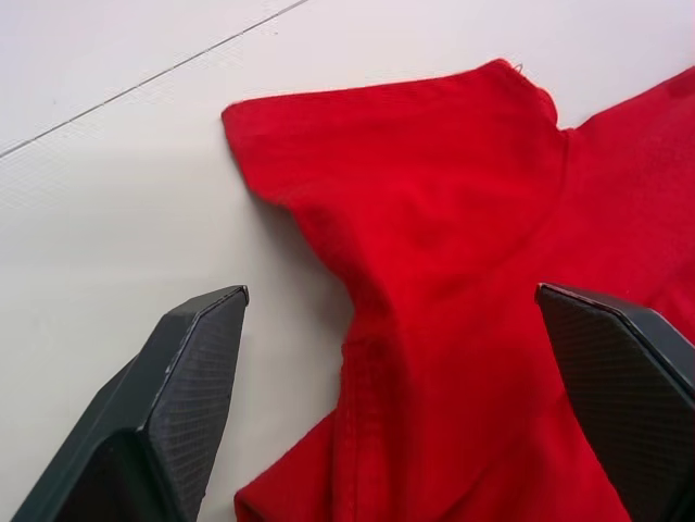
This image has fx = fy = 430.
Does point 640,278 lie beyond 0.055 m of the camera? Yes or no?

Yes

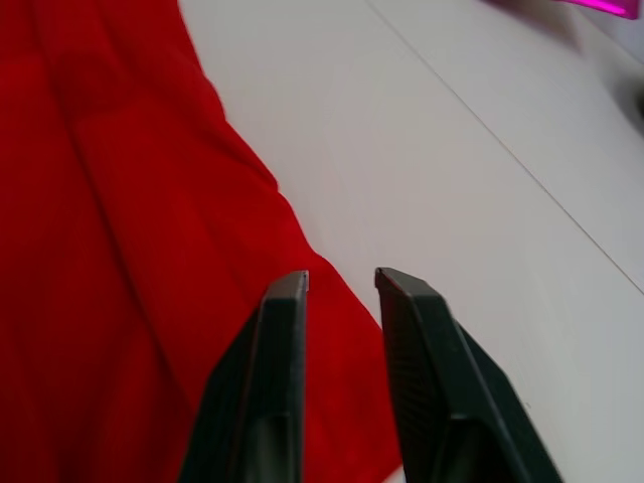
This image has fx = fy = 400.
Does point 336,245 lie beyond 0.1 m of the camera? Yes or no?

Yes

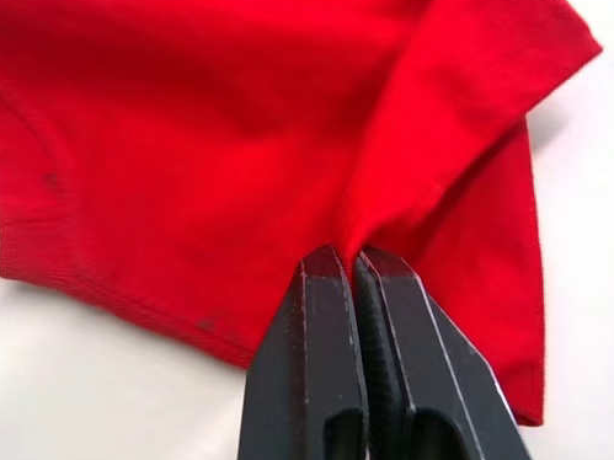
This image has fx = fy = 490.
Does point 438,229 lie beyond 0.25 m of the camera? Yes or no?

No

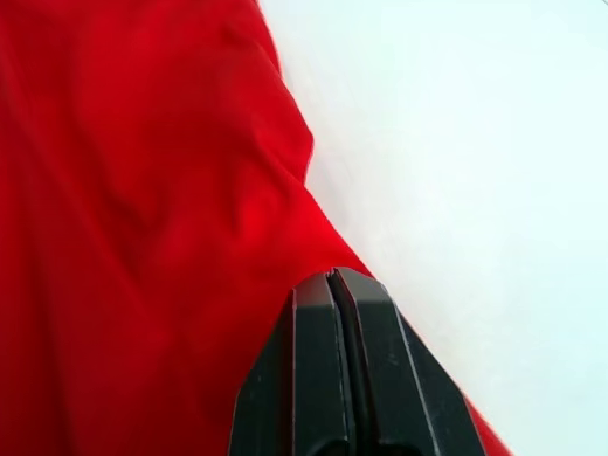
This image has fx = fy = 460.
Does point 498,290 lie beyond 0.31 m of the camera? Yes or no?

No

